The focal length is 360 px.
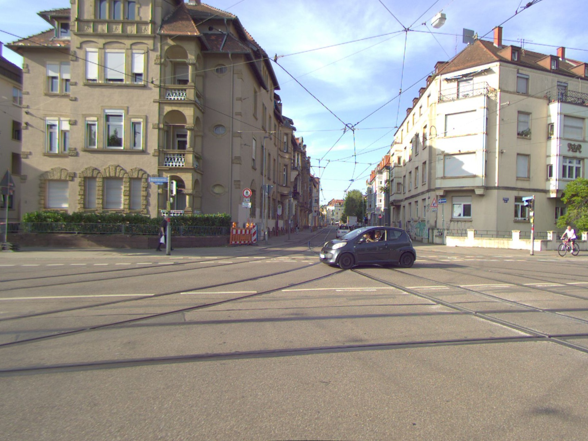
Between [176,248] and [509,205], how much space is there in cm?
2590

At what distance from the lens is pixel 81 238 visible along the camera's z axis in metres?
19.0

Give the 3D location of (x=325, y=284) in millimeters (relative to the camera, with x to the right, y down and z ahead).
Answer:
(729, 1416, 8279)

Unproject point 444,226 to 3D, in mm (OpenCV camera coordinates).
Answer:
(11487, 479, 27042)

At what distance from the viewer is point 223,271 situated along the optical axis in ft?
33.1

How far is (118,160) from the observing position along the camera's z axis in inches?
911

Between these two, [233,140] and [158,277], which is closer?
[158,277]

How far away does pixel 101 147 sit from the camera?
23166 millimetres

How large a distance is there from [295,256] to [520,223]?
2358 centimetres

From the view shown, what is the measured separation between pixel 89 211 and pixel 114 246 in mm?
3329

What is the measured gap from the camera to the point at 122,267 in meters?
10.5

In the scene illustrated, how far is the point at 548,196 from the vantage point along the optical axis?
29904mm

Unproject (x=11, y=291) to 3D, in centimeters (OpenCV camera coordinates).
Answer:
(-530, 128, 709)

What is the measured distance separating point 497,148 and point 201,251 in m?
24.8

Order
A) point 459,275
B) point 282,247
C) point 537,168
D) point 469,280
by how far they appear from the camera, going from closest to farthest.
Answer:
point 469,280
point 459,275
point 282,247
point 537,168

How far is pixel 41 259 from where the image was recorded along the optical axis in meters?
12.2

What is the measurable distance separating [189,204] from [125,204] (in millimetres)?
3891

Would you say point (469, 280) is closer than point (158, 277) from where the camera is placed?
No

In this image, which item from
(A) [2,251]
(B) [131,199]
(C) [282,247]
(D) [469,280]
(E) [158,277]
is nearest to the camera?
(E) [158,277]

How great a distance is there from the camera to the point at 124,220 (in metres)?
19.7

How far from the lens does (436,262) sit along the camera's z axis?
13.7 metres

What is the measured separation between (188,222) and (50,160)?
11985mm

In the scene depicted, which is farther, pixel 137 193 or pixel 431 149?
pixel 431 149
